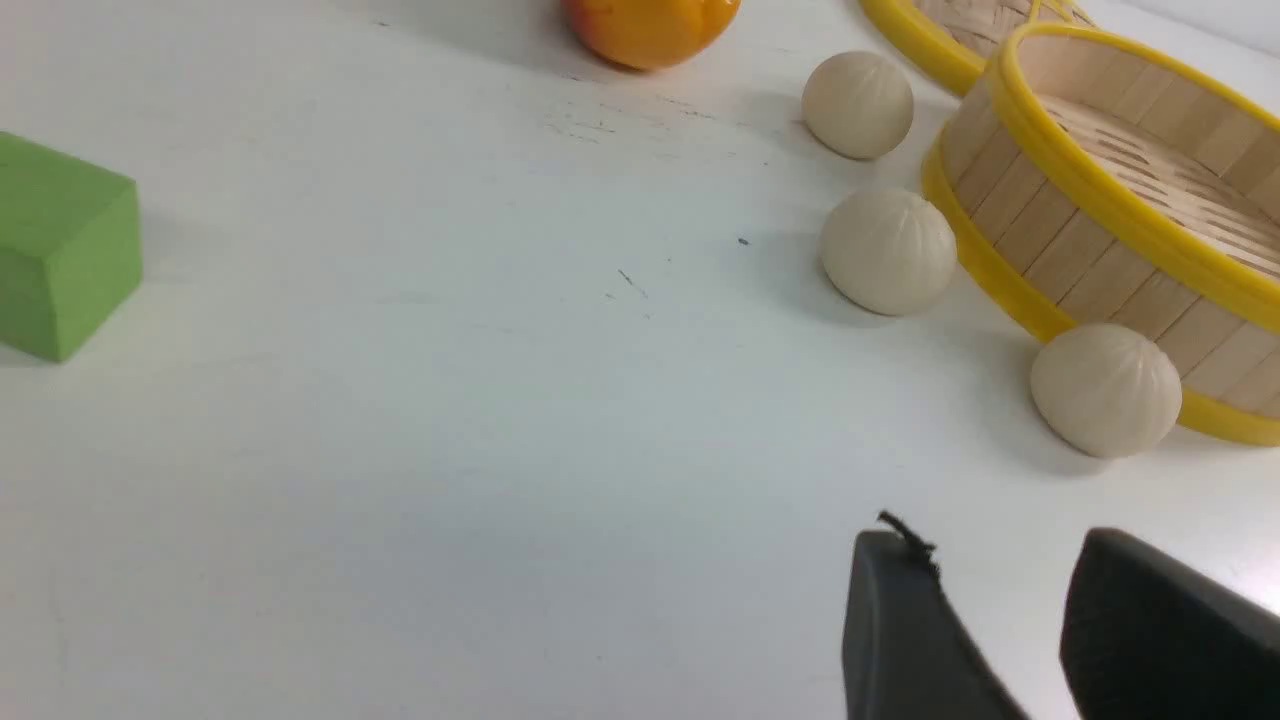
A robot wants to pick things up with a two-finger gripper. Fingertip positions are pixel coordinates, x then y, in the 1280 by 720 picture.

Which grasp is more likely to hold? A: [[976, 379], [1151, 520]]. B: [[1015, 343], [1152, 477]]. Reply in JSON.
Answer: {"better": "B", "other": "misses"}

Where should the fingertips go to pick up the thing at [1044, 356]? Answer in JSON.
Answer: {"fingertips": [[1006, 344], [1174, 466]]}

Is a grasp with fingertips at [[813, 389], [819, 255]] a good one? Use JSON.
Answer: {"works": false, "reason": "finger_hits_object"}

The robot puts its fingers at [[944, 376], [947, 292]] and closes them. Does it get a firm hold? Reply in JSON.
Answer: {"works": false, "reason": "finger_hits_object"}

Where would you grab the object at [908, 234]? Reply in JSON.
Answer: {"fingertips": [[806, 220], [944, 318]]}

